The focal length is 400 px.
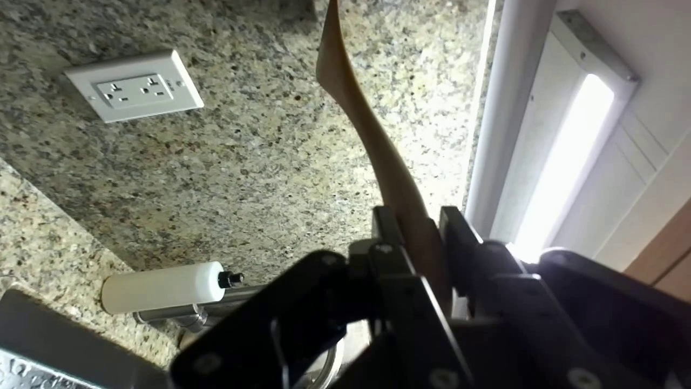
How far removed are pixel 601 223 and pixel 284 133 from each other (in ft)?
1.13

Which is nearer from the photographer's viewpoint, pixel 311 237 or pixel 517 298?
pixel 517 298

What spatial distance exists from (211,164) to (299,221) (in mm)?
172

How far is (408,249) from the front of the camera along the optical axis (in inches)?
5.81

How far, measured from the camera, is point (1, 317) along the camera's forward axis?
1.716ft

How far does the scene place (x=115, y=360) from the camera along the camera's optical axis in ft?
2.28

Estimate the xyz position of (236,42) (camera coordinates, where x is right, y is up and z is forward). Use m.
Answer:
(-0.109, 0.149, 0.387)

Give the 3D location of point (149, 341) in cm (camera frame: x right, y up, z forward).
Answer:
(-36.1, -26.7, 72.1)

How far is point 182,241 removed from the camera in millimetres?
643

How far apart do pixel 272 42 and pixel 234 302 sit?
506 millimetres

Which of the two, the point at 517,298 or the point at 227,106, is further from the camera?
the point at 227,106

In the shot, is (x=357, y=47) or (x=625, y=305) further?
(x=357, y=47)

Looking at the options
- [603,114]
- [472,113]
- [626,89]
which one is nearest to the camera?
[626,89]

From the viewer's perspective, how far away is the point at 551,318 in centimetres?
8.8

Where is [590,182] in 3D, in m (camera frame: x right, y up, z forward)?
(0.223, 0.011, 0.364)

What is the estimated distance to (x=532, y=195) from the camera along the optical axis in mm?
478

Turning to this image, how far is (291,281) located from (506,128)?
17.85 inches

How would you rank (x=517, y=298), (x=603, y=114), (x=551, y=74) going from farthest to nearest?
(x=551, y=74) > (x=603, y=114) > (x=517, y=298)

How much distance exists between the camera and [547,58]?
391 mm

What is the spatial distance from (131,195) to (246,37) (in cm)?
30.1

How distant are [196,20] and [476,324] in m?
0.37

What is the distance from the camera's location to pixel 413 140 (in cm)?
51.0

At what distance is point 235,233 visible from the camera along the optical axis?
63.6cm
